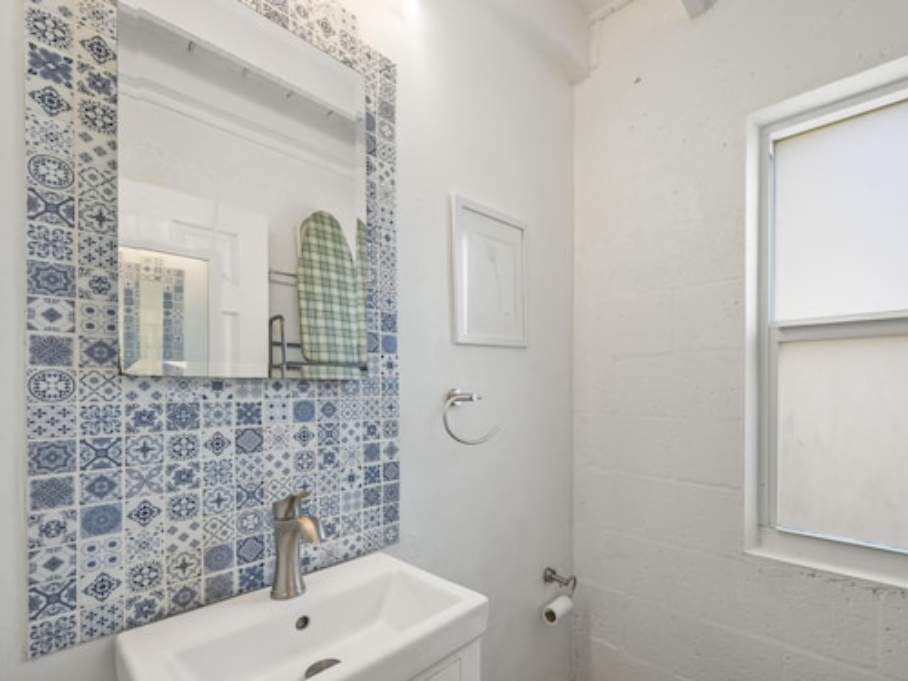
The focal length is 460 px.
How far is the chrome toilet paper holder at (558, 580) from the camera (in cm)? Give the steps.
Edge pixels: (542, 572), (577, 586)
Actual size ≈ 13.4 cm
Size in the image = sqrt((577 - 542)^2 + (586 - 572)^2) = 38 px
Distance from the camera = focal length * actual size / size in the image = 460 * 13.4 / 38 = 162.2 cm
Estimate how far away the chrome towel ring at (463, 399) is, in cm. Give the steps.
Edge pixels: (468, 390), (468, 446)
Actual size ≈ 15.8 cm
Size in the image = 446 - 390 = 56 px
Distance from the camera = focal length * actual size / size in the image = 460 * 15.8 / 56 = 129.8 cm
